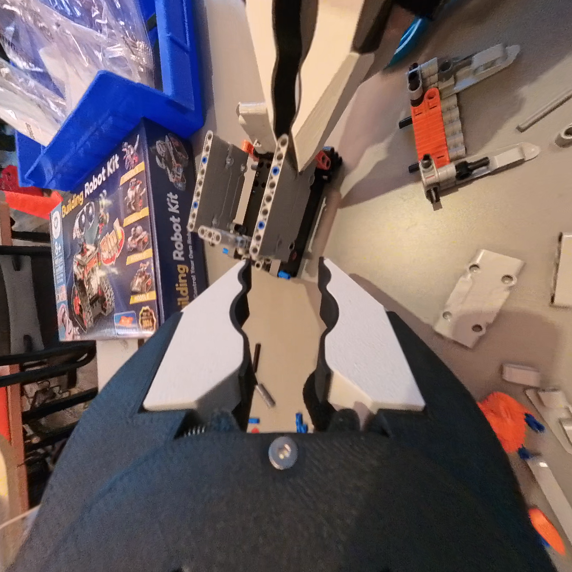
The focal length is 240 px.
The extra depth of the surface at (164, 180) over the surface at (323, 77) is 15.1 cm.
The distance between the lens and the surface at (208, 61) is 26.9 cm.
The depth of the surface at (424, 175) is 14.3 cm.
